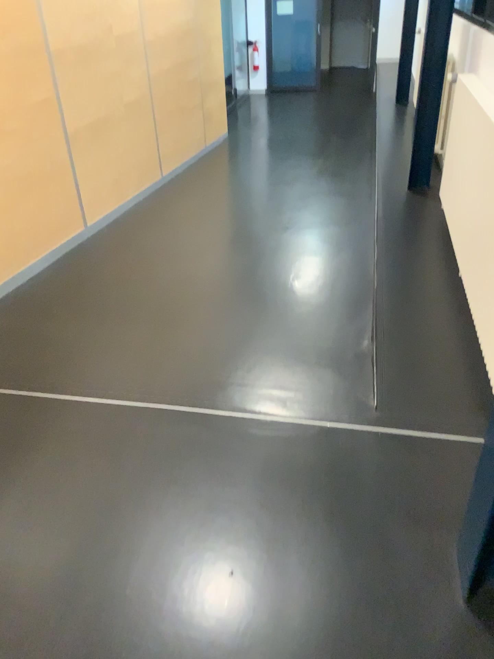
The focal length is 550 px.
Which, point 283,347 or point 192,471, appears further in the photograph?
point 283,347

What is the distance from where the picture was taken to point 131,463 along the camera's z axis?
73.9 inches

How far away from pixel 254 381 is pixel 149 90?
3.71 metres

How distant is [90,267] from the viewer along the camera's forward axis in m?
3.45

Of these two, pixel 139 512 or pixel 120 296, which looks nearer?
pixel 139 512

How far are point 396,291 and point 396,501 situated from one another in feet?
4.58

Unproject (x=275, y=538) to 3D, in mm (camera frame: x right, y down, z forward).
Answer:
(86, 630, 1596)

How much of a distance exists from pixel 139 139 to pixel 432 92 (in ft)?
8.21

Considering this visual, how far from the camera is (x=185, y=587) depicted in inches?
58.1

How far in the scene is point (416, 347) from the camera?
2.38m

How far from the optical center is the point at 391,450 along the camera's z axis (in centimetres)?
187

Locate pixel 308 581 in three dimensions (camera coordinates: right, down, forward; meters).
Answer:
(0.17, 0.70, 1.48)

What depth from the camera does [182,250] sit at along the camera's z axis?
145 inches

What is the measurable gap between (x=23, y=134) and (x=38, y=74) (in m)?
0.40

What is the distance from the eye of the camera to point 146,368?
237 cm

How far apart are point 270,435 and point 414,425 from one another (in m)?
0.52

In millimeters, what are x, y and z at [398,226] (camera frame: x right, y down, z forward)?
(1001, -627, 3574)

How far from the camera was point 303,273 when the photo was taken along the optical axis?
324 cm

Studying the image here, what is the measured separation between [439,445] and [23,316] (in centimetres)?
213

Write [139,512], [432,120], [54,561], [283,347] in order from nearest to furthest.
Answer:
1. [54,561]
2. [139,512]
3. [283,347]
4. [432,120]

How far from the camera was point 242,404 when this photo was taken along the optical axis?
2.12m

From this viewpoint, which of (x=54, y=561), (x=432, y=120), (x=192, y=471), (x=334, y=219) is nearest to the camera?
(x=54, y=561)

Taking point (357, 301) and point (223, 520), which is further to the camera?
point (357, 301)
